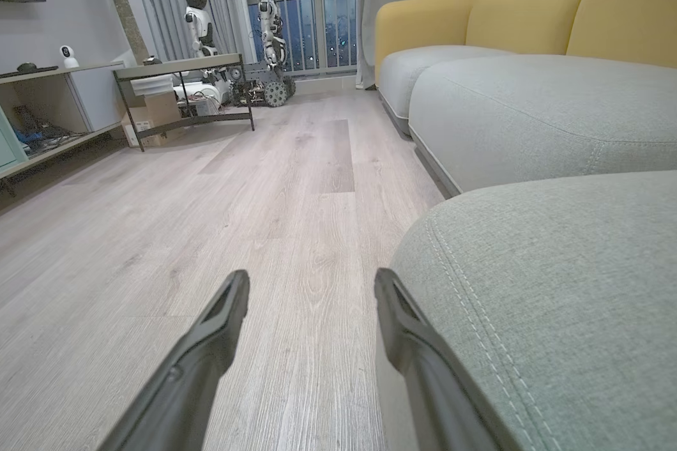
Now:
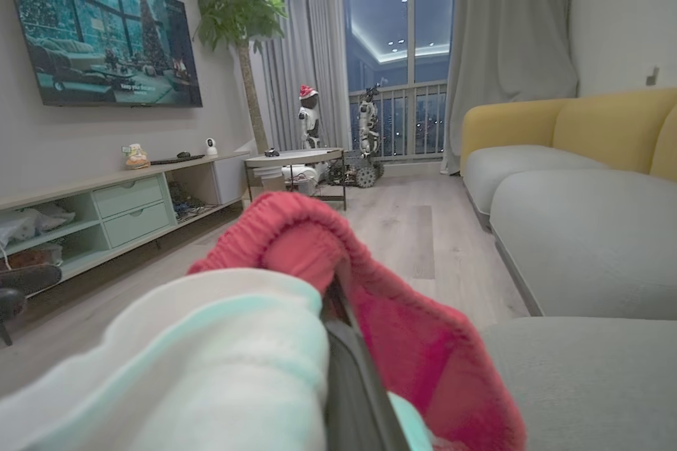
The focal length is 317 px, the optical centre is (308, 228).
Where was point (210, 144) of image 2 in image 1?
[66, 53]
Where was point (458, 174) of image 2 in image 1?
[373, 87]
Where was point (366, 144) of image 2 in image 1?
[271, 52]
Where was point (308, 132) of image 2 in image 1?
[201, 40]
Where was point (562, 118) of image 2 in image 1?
[473, 14]
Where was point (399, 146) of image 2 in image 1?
[310, 58]
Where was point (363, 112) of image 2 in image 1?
[264, 11]
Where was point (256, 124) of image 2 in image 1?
[130, 27]
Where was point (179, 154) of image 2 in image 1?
[20, 66]
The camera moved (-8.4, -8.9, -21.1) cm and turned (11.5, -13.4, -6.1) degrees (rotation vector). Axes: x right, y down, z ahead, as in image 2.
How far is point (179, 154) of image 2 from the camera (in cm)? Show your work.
Same point in image 1: (20, 66)
Lens distortion: too large to triangulate
Estimated depth ≈ 231.4 cm
